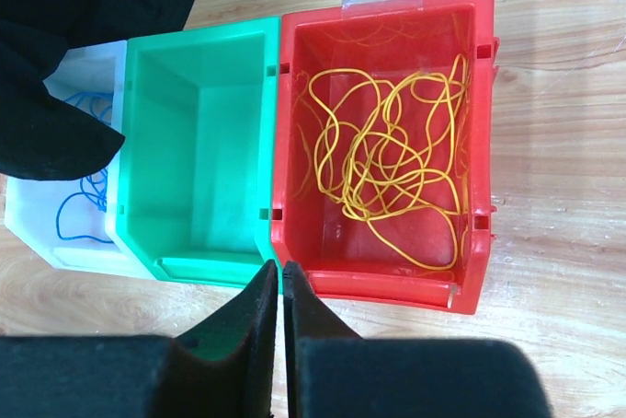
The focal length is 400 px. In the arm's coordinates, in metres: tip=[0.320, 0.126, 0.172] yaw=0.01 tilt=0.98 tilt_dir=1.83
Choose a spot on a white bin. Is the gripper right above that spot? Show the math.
White bin: pixel (89, 73)
Going straight down, the gripper lands at: (364, 259)
Offset right in the image ≈ -0.207 m
Offset up in the image ≈ 0.146 m
Image right, in the arm's axes = (cos(yaw), sin(yaw)) = (cos(0.01), sin(0.01)) = (1.000, 0.010)
Image up, in the arm's axes = (-sin(yaw), cos(yaw)) = (-0.010, 1.000)
Move = offset right × image right + offset up × image up = -0.207 × (1.000, 0.010) + 0.146 × (-0.010, 1.000) = (-0.208, 0.144) m
New position = tip + move = (0.320, 0.126) + (-0.208, 0.144) = (0.112, 0.270) m
Length of the move = √((-0.208)² + 0.144²) = 0.253 m
Lined up (within 0.02 m)? 0.253 ≥ 0.02, so no
